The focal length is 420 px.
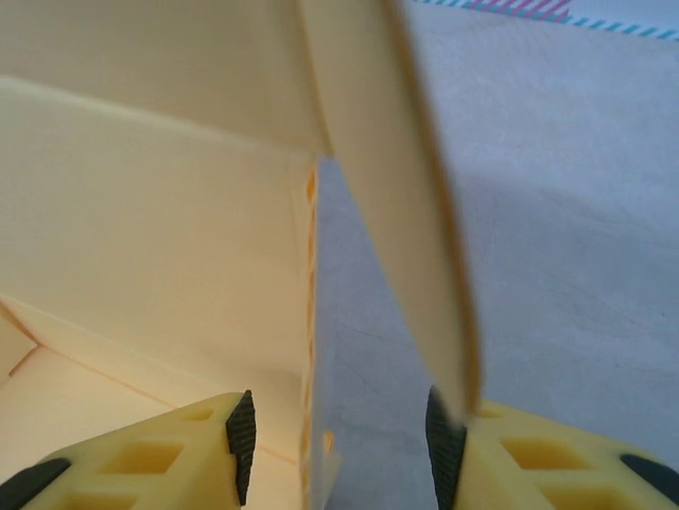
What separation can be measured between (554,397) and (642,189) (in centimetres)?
13.4

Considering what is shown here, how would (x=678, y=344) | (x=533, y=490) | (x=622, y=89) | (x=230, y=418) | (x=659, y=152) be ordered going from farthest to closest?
(x=622, y=89), (x=659, y=152), (x=678, y=344), (x=230, y=418), (x=533, y=490)

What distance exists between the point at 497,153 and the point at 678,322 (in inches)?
5.00

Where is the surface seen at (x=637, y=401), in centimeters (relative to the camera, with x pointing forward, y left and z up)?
(16.5, -12.1, -5.8)

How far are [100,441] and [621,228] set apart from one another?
239mm

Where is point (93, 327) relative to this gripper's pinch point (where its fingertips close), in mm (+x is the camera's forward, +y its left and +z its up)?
(61, 91, 9)

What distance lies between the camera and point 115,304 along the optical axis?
13.5cm

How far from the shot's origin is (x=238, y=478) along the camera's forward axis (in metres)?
0.081

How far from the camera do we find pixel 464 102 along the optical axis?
0.283 meters

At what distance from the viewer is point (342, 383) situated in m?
0.182

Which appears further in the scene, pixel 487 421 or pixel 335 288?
pixel 335 288

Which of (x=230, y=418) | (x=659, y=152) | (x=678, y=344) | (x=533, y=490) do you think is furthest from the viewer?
(x=659, y=152)

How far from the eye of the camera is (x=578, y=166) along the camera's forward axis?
0.239 meters

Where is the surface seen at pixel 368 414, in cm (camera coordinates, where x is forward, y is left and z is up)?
(17.3, -1.4, -6.6)

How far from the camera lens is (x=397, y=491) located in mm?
156

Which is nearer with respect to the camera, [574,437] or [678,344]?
[574,437]

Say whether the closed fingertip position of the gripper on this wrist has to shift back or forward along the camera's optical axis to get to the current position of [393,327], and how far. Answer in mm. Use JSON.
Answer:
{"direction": "forward", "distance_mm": 101}

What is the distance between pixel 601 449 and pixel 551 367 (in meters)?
0.125

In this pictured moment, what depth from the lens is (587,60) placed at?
0.970ft

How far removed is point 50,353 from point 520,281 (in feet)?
0.758

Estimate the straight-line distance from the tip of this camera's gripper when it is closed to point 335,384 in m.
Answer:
0.092

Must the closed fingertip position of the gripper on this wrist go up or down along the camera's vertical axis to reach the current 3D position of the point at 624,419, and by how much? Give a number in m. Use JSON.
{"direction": "down", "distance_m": 0.028}

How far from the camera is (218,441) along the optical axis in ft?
0.225

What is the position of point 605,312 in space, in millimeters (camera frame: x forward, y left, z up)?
(187, -123, -26)

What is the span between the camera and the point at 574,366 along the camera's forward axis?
175 millimetres

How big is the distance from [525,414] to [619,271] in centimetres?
16.0
